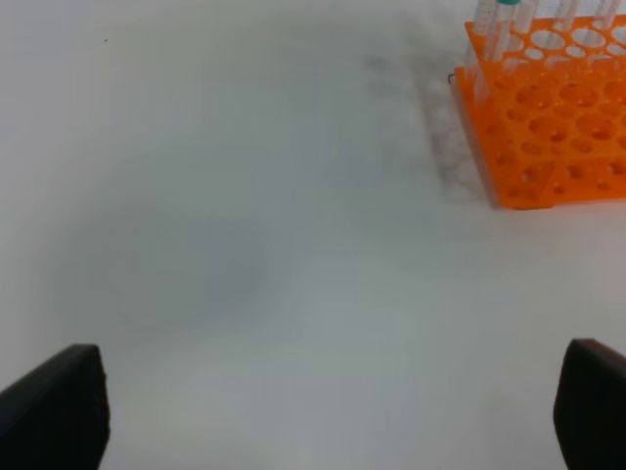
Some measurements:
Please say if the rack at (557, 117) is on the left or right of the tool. Right.
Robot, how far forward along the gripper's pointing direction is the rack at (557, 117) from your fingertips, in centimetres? Approx. 29.4 cm.
